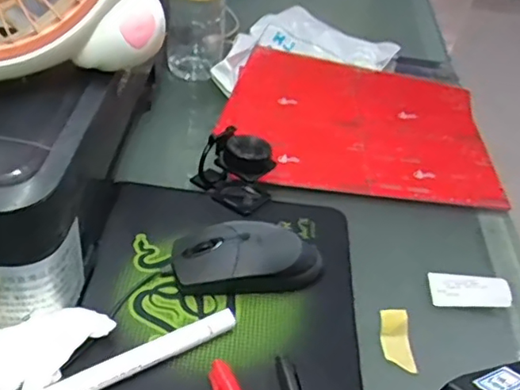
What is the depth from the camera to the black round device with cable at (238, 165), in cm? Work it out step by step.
Edges: (198, 165), (270, 197)
Physical size across the view: about 6.8 cm
Apparent size = sqrt((270 - 198)^2 + (197 - 165)^2) = 79 px
Focal length: about 580 px
Depth = focal length * physical size / apparent size = 580 * 6.8 / 79 = 49.9 cm
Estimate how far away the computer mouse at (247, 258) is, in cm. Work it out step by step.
Edges: (171, 259), (321, 254)
Physical size across the view: about 11.1 cm
Apparent size = sqrt((321 - 171)^2 + (259 - 254)^2) = 150 px
Depth = focal length * physical size / apparent size = 580 * 11.1 / 150 = 42.9 cm
